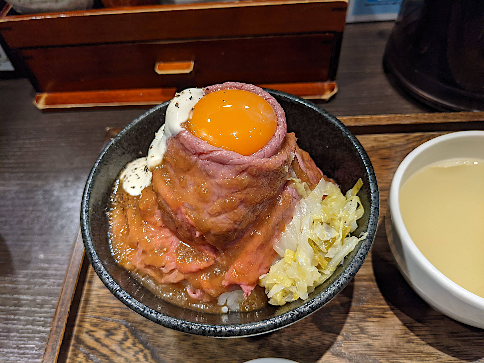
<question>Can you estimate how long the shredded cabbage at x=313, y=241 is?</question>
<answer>8.0 cm</answer>
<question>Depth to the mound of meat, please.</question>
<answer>20.8 cm</answer>
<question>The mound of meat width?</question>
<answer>11.1 cm</answer>
